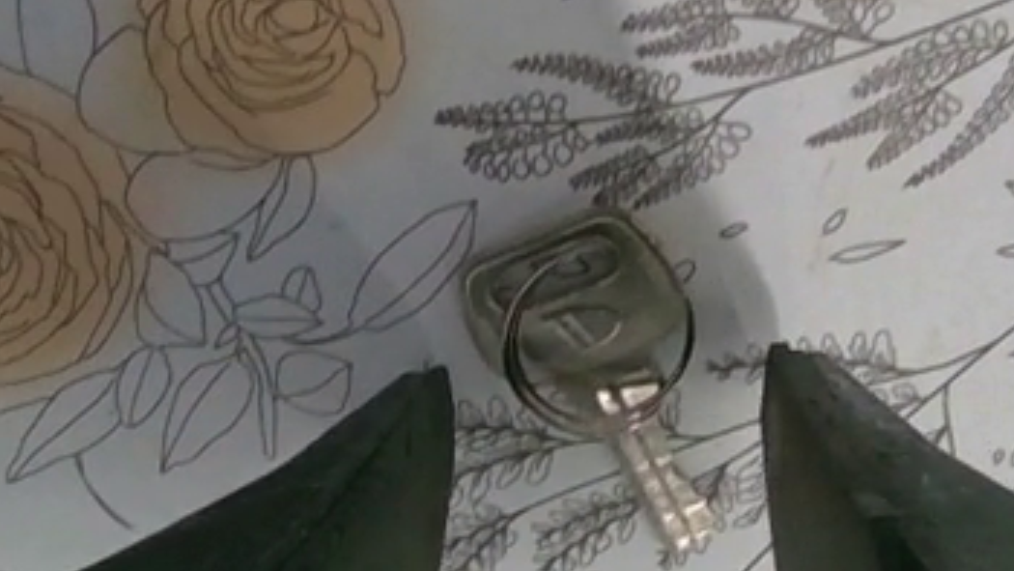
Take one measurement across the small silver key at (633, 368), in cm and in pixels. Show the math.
True size ≈ 2.2 cm
Edges: (557, 428), (694, 321)
Apparent size = √((694 − 557)² + (428 − 321)²) = 174 px
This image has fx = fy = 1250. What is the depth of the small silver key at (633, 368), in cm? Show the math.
Distance = focal length × true size ÷ apparent size = 1250 × 2.2 ÷ 174 = 15.8 cm
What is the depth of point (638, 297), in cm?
15.1
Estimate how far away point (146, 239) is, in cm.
13.7
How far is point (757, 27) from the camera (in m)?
0.139
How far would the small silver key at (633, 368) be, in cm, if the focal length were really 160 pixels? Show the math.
Distance = focal length × true size ÷ apparent size = 160 × 2.2 ÷ 174 = 2.0 cm
